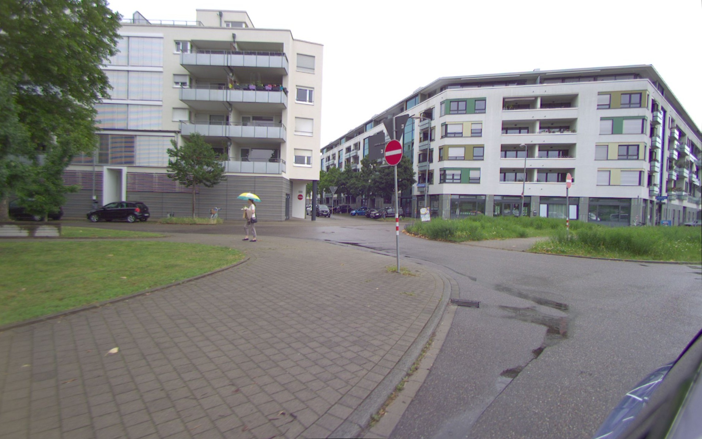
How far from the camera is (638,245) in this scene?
13363mm

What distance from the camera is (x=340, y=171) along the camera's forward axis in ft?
241

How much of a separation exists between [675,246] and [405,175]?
104ft

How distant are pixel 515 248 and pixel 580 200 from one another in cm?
3426

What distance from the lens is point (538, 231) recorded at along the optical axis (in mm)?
23247

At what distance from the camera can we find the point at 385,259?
35.0ft

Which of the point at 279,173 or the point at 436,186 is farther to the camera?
the point at 436,186

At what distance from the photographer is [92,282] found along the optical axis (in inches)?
224

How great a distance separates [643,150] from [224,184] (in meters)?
44.2

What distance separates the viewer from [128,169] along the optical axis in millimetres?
29539

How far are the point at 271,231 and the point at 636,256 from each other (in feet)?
55.8

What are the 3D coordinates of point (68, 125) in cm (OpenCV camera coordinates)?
(-1442, -451, 1886)

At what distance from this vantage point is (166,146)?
29.4m

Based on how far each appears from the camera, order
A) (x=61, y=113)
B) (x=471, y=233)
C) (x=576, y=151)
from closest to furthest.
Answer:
(x=471, y=233), (x=61, y=113), (x=576, y=151)

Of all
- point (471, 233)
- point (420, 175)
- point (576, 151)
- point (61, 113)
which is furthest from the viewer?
point (420, 175)

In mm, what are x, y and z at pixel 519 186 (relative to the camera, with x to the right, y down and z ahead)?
(20717, -3323, 43575)

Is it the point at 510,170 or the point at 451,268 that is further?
the point at 510,170

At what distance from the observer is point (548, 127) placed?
47.8m

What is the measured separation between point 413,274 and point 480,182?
40.9 metres

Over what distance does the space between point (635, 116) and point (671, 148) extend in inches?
563

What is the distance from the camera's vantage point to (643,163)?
40.1 meters

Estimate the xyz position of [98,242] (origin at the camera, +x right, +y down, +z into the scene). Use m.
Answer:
(-7.47, 0.78, 10.96)
